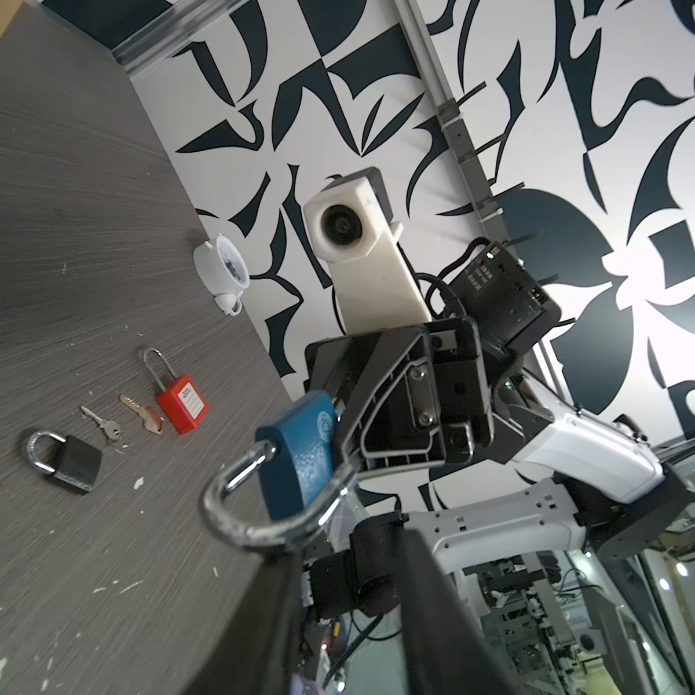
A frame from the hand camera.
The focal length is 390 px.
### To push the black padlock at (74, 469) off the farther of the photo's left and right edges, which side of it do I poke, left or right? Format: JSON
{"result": "left"}

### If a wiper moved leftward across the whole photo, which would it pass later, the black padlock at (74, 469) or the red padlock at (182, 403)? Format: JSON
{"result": "the black padlock"}

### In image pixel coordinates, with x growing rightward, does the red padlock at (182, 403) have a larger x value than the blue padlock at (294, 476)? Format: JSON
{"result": "no"}

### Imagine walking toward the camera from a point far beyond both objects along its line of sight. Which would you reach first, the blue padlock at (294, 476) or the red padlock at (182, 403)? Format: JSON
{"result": "the red padlock"}

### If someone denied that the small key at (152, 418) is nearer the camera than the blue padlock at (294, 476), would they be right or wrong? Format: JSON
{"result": "right"}

